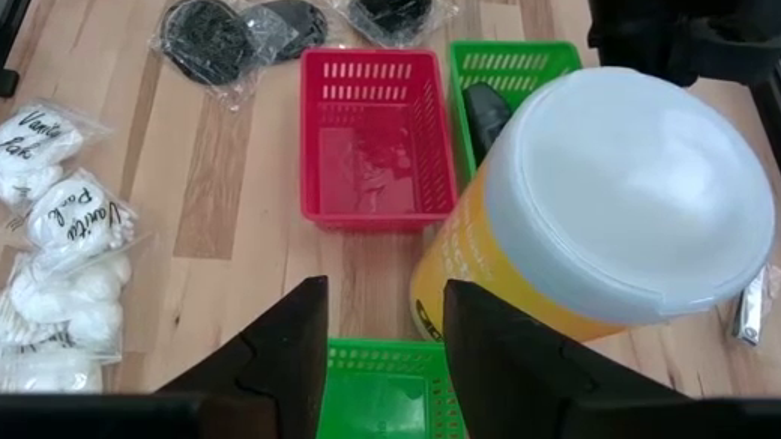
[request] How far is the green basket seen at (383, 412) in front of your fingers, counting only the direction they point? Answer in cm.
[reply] 17.6 centimeters.
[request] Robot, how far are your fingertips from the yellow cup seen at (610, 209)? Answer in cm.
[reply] 11.7 centimeters.
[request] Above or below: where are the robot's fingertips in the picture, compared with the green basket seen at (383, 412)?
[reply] Above.
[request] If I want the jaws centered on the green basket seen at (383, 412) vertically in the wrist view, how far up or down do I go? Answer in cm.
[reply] Down by 20.0 centimeters.
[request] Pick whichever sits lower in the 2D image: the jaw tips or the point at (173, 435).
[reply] The point at (173, 435).
